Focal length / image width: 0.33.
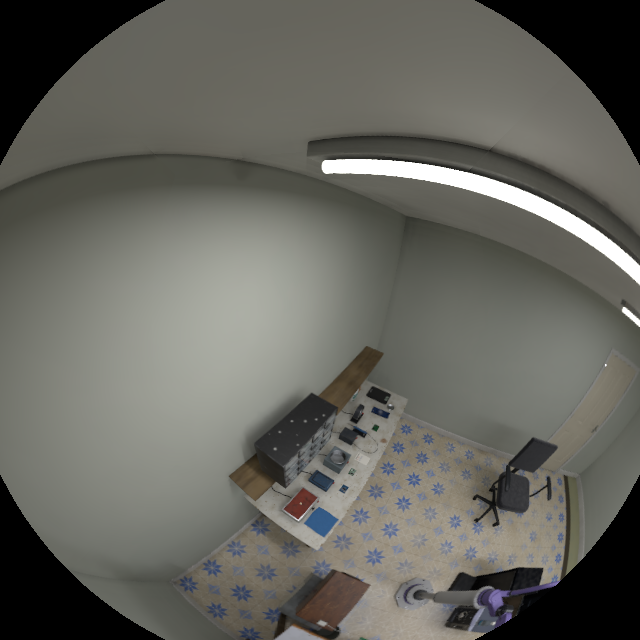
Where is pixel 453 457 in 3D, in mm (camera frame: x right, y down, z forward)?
(1715, 1766, 1972)

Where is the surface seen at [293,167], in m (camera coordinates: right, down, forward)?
(-0.077, -0.442, 0.508)

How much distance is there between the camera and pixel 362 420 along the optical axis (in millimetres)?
1680

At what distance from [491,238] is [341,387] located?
1788 mm

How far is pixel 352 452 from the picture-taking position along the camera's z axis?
1393 mm

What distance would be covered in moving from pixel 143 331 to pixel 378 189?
90.6cm

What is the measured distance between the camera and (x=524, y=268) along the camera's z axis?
4.215 feet

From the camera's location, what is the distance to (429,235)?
1.757m

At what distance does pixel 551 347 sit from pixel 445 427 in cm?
169.5

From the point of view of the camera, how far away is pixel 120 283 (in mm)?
294

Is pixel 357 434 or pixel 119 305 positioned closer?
pixel 119 305

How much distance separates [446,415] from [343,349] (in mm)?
1920

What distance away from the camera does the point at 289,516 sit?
89.4cm

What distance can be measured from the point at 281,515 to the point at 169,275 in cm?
140.4

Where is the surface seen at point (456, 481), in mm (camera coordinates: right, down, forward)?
(1623, 1921, 1658)

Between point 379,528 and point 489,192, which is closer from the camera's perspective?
point 489,192

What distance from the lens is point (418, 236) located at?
1.823 metres

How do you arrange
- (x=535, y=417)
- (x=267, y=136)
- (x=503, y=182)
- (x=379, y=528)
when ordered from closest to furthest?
(x=503, y=182)
(x=267, y=136)
(x=379, y=528)
(x=535, y=417)

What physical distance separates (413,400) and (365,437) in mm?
1258

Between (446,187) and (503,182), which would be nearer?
(503,182)

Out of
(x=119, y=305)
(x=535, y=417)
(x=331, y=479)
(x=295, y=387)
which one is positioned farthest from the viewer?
(x=535, y=417)

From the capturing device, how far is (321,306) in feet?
3.351

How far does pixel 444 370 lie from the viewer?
82.52 inches
